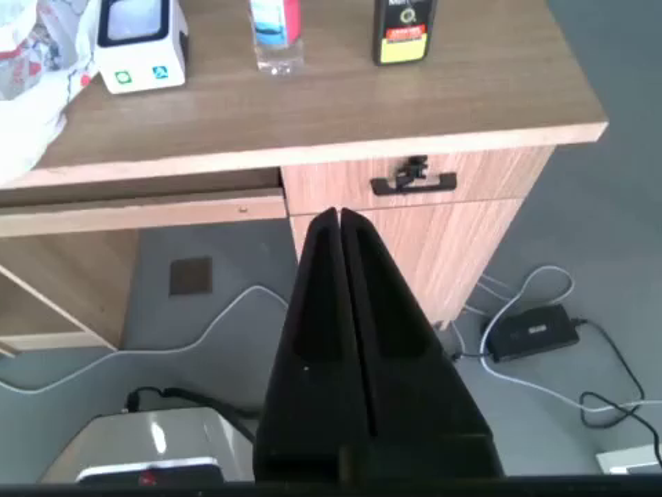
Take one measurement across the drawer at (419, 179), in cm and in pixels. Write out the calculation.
Physical size ≈ 32.4 cm
Endpoints: (286, 190), (539, 171)
Apparent size = √((539 - 286)² + (190 - 171)²) = 254 px
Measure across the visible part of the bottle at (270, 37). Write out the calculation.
Physical size ≈ 5.2 cm
Endpoints: (254, 38), (300, 36)
Apparent size = √((300 - 254)² + (38 - 36)²) = 46 px
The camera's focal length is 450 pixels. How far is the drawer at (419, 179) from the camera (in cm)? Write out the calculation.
Depth = focal length × physical size / apparent size = 450 × 32.4 / 254 = 57.4 cm
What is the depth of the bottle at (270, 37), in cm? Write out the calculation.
Depth = focal length × physical size / apparent size = 450 × 5.2 / 46 = 50.9 cm
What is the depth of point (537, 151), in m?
0.54
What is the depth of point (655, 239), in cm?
128.9
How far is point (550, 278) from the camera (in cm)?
124.1
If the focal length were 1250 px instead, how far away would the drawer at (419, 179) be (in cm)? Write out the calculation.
Depth = focal length × physical size / apparent size = 1250 × 32.4 / 254 = 159.4 cm
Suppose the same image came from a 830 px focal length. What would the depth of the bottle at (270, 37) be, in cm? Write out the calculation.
Depth = focal length × physical size / apparent size = 830 × 5.2 / 46 = 93.8 cm
